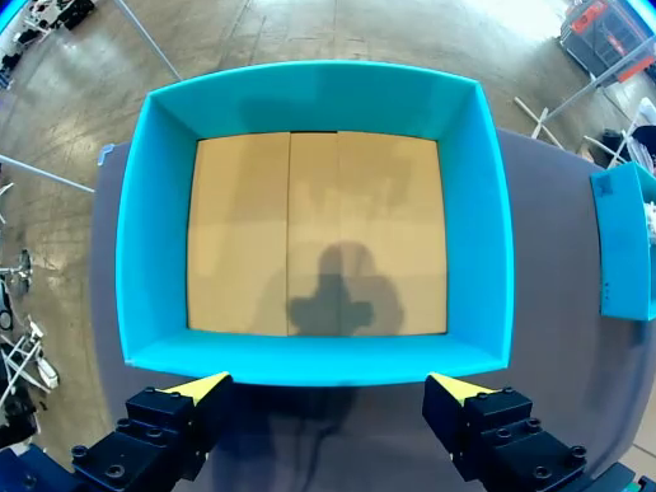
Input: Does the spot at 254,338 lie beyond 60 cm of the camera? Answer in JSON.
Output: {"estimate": false}
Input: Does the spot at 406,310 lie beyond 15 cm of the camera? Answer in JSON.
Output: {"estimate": true}
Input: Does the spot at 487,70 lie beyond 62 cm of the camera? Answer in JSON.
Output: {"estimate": true}
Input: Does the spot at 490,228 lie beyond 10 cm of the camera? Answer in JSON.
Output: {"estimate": true}
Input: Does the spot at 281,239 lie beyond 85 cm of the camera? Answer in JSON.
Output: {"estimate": false}
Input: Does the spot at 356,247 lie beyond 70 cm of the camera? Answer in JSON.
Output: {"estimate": false}
